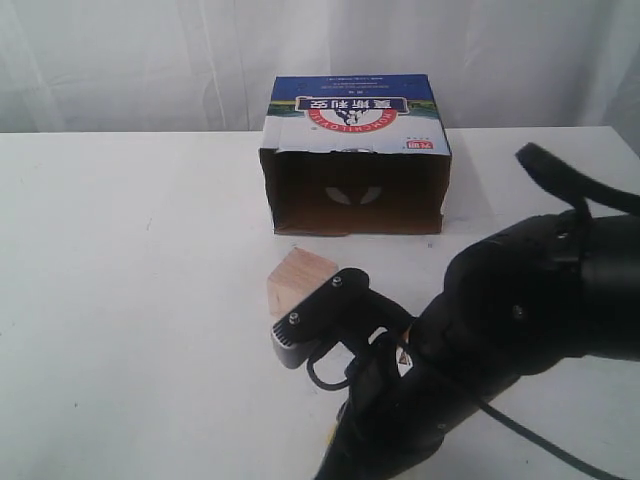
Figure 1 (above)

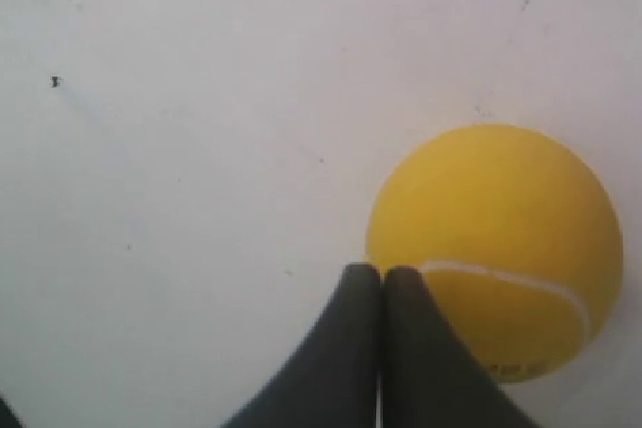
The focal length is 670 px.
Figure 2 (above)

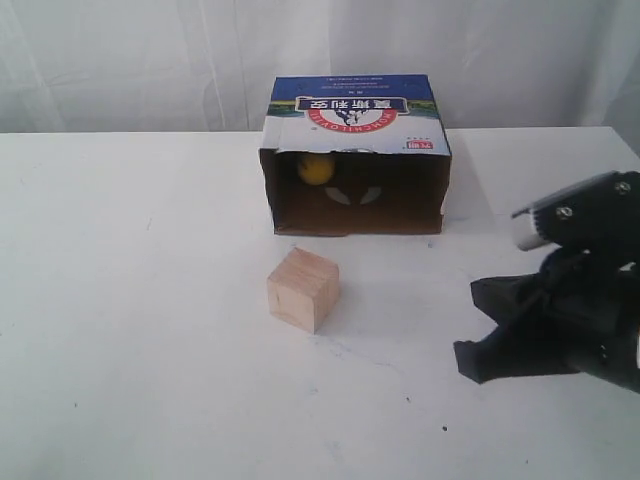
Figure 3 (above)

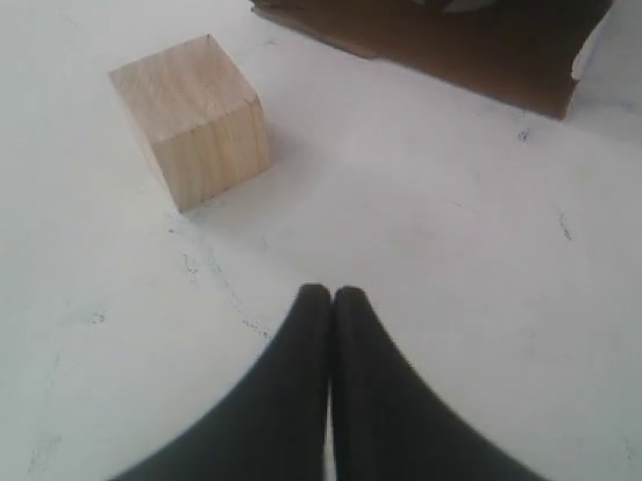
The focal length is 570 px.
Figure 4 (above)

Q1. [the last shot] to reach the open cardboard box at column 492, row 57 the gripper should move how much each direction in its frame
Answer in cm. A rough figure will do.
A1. 12 centimeters to the right, 1 centimeter up, 30 centimeters forward.

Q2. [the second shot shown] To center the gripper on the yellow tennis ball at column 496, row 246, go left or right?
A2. Right.

